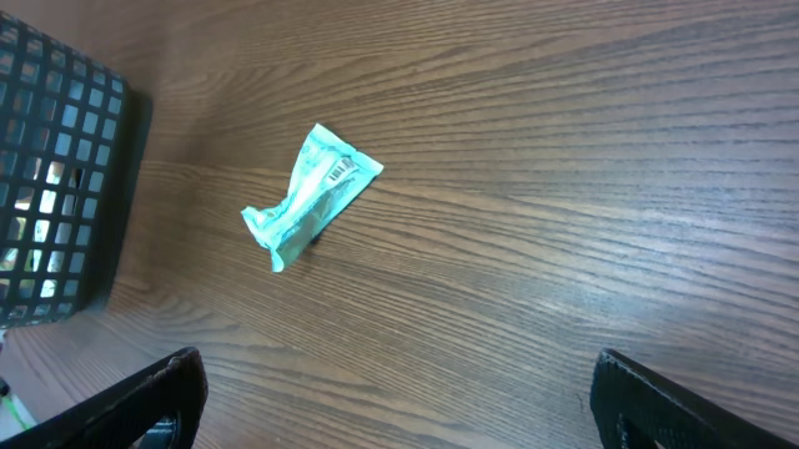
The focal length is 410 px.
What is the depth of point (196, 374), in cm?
9.2
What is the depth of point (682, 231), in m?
0.232
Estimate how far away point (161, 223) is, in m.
0.531
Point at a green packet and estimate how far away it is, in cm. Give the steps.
Position in the image: (333, 172)
Edges: (257, 241), (351, 145)
Size in pixels = sqrt((351 - 257)^2 + (241 - 145)^2) = 134 px
True size: about 12.1 cm
Depth = focal length * true size / size in pixels = 410 * 12.1 / 134 = 37.0 cm
